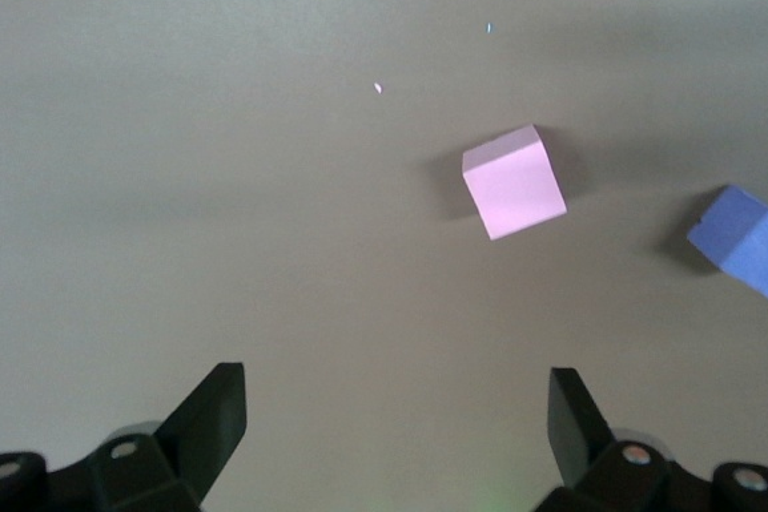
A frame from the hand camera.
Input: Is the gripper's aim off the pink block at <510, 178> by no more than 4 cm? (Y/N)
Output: N
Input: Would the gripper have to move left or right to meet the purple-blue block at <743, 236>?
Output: right
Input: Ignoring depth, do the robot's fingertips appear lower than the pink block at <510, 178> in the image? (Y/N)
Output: Y
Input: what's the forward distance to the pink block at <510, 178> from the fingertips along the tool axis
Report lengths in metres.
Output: roughly 0.226 m
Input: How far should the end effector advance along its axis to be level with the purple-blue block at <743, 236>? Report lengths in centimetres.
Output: roughly 23.5 cm
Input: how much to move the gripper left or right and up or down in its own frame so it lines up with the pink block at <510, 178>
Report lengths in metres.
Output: right: 0.070 m, then up: 0.057 m
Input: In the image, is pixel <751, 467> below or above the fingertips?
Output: below
